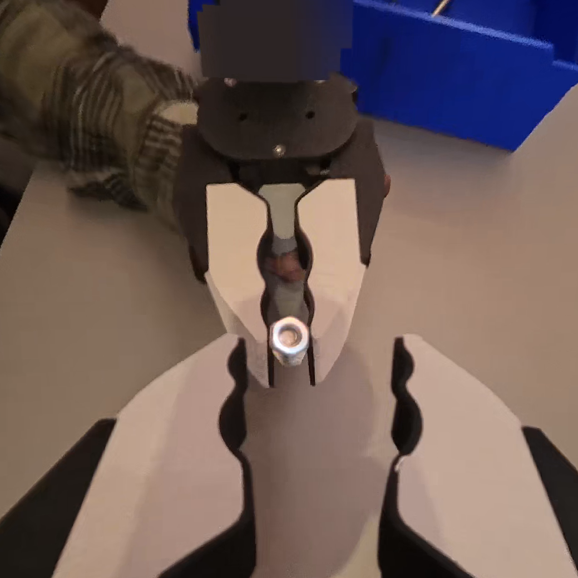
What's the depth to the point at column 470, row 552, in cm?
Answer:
Roughly 5.9cm from the viewpoint.
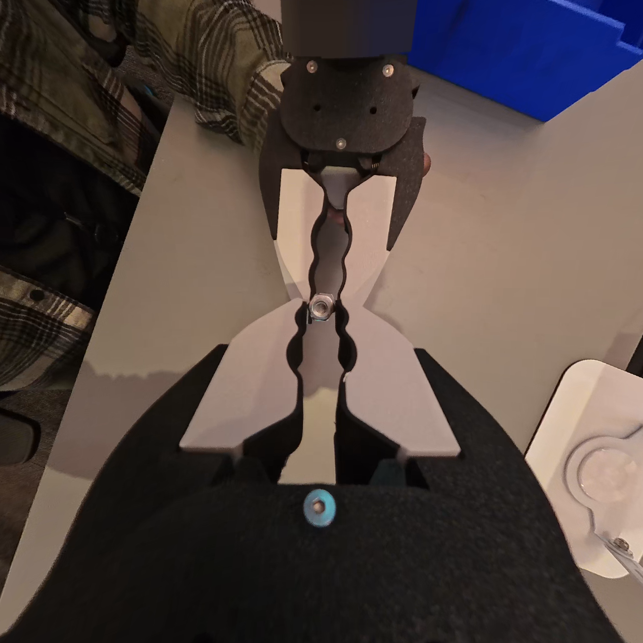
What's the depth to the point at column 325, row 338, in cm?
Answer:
Roughly 30.8cm from the viewpoint.
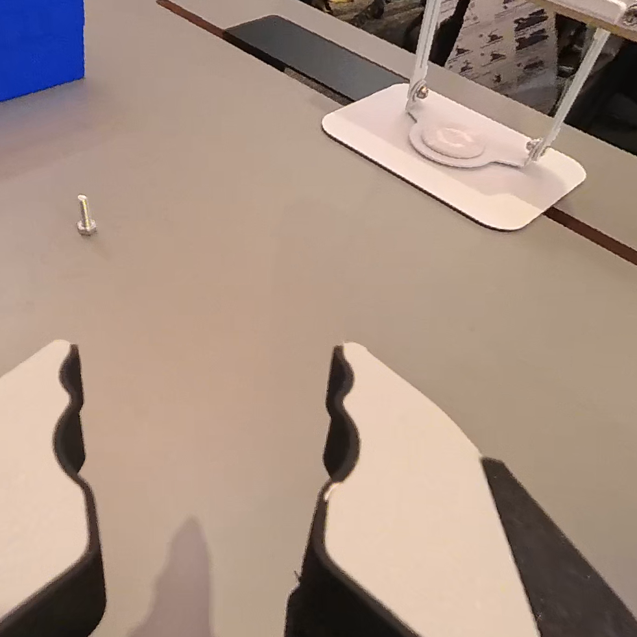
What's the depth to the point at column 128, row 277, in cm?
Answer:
Roughly 37.6cm from the viewpoint.
